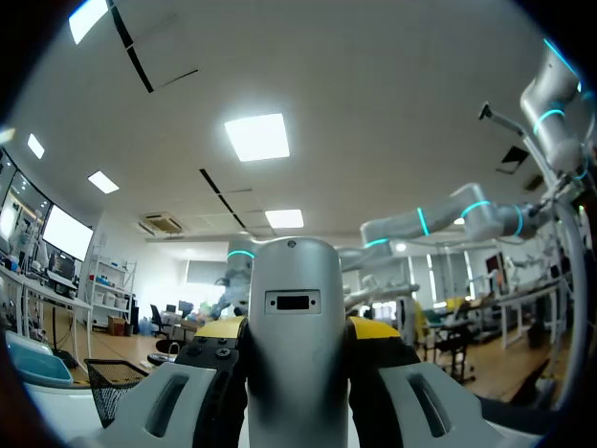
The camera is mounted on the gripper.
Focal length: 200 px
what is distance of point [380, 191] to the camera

Around 2.83 meters

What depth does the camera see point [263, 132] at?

Around 1.88 meters

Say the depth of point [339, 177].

Around 2.61 meters

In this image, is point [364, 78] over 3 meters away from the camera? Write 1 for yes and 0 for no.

0

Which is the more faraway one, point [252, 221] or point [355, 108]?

Point [252, 221]

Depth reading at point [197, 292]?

Around 4.75 meters

